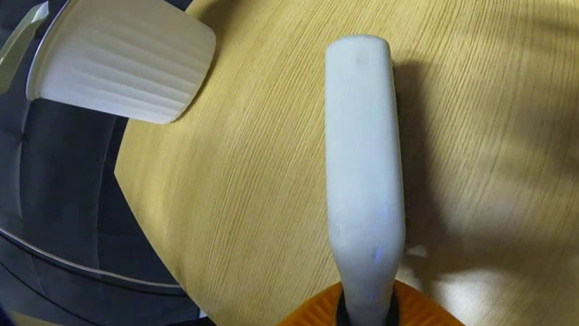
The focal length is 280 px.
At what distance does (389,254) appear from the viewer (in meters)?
0.09

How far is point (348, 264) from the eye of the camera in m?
0.10

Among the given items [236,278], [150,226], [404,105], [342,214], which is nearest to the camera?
[342,214]

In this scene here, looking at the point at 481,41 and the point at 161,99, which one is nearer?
the point at 481,41

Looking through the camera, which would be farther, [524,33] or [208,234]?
[208,234]

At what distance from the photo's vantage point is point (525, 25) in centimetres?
10.9

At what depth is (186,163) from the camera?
0.972 ft

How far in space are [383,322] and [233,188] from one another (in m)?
0.18

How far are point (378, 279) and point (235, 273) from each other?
0.17 metres

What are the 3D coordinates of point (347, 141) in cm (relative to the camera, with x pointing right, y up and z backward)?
(2.2, 0.9, -10.4)

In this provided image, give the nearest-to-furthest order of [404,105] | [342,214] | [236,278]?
[342,214], [404,105], [236,278]

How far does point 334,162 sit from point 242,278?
177mm

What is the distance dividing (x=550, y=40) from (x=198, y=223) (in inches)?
13.63

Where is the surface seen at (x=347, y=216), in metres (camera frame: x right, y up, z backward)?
(0.021, -0.023, -0.099)

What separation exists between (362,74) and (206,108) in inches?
8.59

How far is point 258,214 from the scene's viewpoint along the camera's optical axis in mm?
218

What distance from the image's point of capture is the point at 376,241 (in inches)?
3.71

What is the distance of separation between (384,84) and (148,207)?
14.59 inches

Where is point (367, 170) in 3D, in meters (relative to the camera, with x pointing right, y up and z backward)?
(0.029, -0.003, -0.100)

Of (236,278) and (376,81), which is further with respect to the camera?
(236,278)

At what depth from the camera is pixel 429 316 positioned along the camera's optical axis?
0.09m

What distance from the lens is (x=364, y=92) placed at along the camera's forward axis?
10.6cm

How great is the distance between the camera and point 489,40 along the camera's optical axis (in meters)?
0.13
